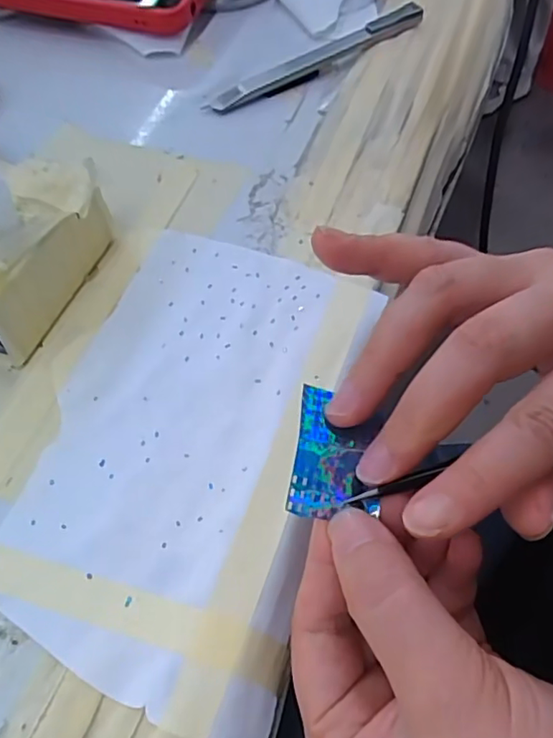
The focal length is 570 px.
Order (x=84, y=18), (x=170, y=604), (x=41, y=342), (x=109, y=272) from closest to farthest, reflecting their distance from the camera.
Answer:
(x=170, y=604) → (x=41, y=342) → (x=109, y=272) → (x=84, y=18)

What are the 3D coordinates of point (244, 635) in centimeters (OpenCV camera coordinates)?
(-1.0, 8.4, 16.5)

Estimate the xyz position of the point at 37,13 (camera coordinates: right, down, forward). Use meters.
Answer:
(-0.139, -0.200, 0.374)

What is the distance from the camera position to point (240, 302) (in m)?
0.248

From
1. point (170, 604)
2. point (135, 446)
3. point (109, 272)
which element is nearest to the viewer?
point (170, 604)

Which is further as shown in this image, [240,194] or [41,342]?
[240,194]

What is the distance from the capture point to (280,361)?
0.229m

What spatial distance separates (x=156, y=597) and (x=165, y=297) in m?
0.130

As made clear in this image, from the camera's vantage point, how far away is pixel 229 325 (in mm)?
241

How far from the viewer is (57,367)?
0.756 ft

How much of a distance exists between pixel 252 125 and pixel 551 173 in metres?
1.668

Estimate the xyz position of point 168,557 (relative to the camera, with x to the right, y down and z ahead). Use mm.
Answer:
(-36, 64, 182)

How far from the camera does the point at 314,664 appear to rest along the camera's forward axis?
0.149 meters

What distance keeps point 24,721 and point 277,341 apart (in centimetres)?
16.0

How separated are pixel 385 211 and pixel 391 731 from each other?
22.2 centimetres

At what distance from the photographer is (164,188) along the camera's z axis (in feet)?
0.973

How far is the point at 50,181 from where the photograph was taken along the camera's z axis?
248 millimetres

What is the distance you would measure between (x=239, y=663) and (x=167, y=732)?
28mm

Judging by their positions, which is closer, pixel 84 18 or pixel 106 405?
pixel 106 405

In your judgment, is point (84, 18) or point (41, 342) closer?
point (41, 342)

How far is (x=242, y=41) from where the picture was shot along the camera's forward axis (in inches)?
14.57

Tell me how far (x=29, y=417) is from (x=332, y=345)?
12.1cm

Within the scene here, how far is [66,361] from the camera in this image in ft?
0.760
